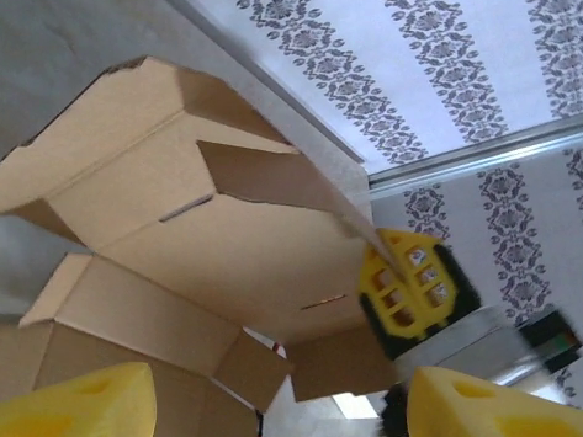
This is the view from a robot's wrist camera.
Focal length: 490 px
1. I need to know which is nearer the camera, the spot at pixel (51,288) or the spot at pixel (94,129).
the spot at pixel (94,129)
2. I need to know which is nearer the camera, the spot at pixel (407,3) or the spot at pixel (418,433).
the spot at pixel (418,433)
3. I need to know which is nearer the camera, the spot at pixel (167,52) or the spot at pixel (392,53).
the spot at pixel (167,52)
